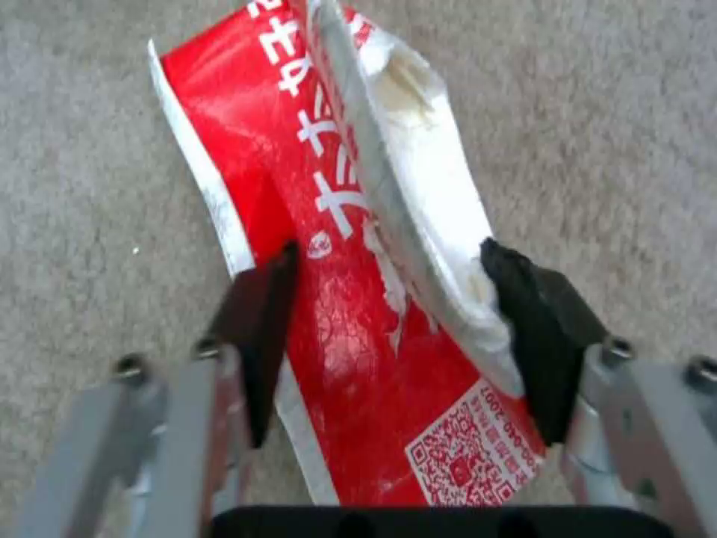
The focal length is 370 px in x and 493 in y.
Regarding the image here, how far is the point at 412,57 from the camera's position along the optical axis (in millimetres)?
128

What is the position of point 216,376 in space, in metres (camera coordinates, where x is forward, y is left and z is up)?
(0.072, 0.029, -0.016)

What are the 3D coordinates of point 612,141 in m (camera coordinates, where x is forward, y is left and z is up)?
(0.155, -0.108, 0.041)

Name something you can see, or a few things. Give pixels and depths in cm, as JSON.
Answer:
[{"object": "red-and-white snack wrapper", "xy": [351, 246], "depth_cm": 12.6}]

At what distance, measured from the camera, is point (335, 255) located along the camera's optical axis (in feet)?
0.415

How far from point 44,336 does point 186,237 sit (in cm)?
5.7

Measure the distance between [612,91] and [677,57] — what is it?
0.034 meters

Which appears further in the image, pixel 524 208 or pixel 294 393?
pixel 524 208

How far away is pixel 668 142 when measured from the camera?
15.7cm

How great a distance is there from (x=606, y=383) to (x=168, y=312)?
0.137m

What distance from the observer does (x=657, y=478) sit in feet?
0.202

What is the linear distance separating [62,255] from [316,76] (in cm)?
10.8

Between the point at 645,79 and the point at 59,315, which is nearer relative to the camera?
the point at 59,315

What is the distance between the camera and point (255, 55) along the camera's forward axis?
0.132 meters

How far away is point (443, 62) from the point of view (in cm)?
15.3

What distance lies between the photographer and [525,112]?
154 millimetres

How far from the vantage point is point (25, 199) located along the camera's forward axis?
138mm

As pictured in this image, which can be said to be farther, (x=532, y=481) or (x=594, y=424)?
(x=532, y=481)
